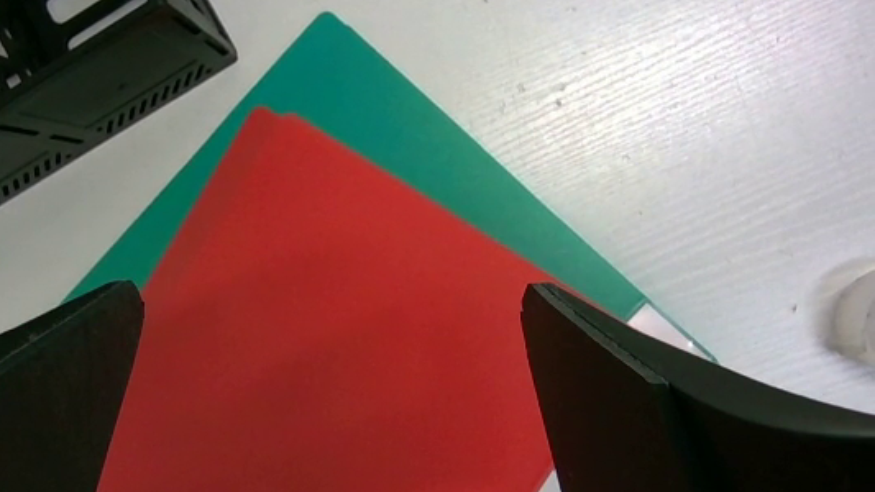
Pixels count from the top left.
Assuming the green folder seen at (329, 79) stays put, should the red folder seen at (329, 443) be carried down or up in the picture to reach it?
Up

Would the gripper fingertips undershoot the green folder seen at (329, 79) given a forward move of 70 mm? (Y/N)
Y

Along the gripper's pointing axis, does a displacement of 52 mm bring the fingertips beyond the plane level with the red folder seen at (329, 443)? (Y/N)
Y

